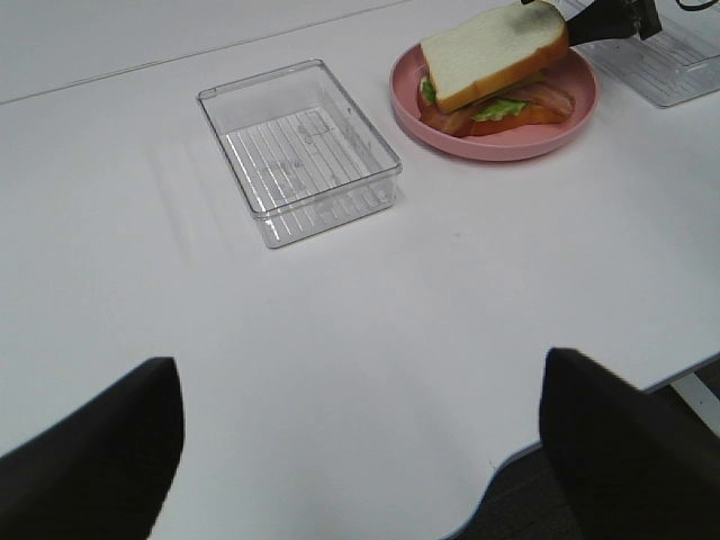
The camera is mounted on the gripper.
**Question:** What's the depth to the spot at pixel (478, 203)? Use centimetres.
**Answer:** Depth: 49.6 cm.

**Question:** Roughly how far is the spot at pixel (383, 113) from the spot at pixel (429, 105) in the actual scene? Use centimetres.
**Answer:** It's about 5.6 cm.

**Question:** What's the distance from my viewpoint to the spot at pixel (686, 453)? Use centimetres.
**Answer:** The spot at pixel (686, 453) sits about 7.7 cm away.

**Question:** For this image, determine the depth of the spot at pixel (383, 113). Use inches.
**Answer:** The spot at pixel (383, 113) sits about 23.2 in away.

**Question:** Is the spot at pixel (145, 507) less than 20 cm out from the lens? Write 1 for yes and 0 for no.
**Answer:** 1

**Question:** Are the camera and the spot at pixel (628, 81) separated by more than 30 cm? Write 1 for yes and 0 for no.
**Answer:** 1

